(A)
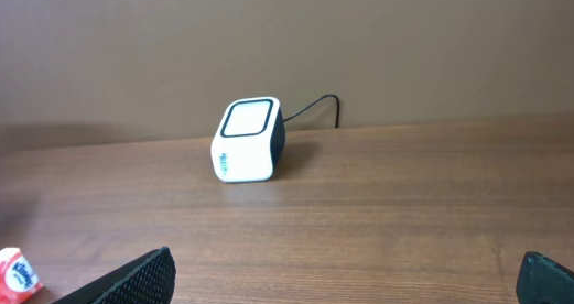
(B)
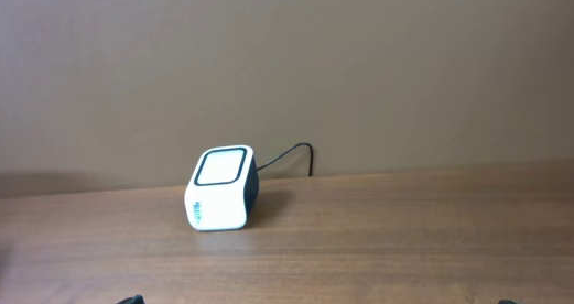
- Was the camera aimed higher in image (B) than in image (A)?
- yes
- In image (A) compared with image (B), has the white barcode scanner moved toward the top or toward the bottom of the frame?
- toward the top
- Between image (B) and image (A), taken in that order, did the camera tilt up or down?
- down
